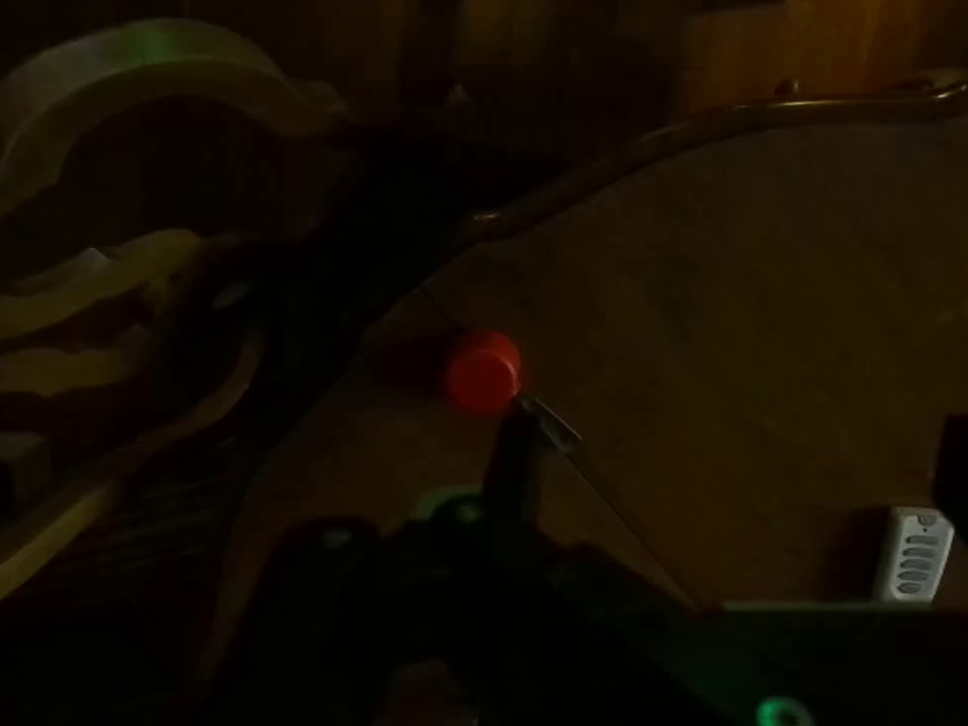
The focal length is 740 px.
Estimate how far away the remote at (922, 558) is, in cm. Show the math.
Real size: about 5.1 cm
Edge pixels: (884, 550), (945, 563)
Apparent size = sqrt((945 - 884)^2 + (563 - 550)^2) = 62 px
Distance = focal length * real size / apparent size = 740 * 5.1 / 62 = 60.9 cm
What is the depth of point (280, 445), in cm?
57.3
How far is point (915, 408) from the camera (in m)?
0.57
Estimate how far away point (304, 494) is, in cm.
58.7
